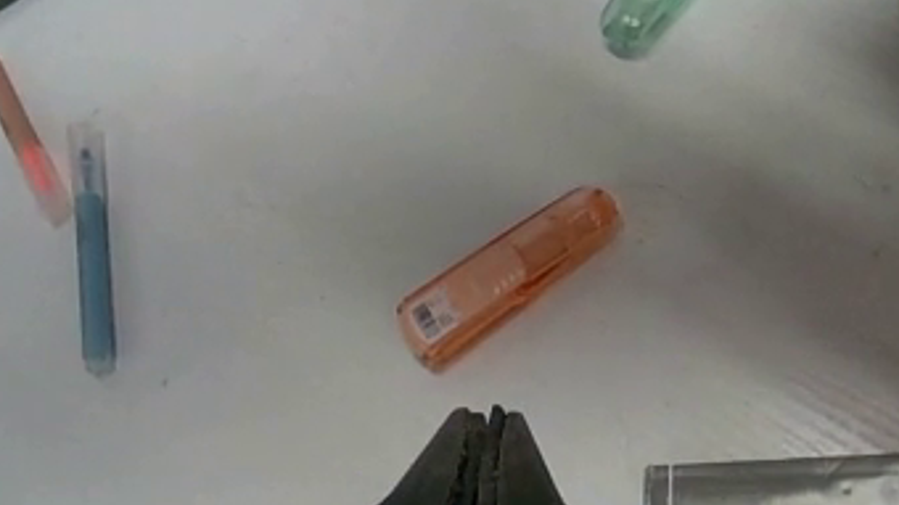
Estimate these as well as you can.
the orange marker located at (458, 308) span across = 2.5 centimeters
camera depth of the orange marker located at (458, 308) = 35.4 centimeters
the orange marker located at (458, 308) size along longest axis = 8.6 centimeters
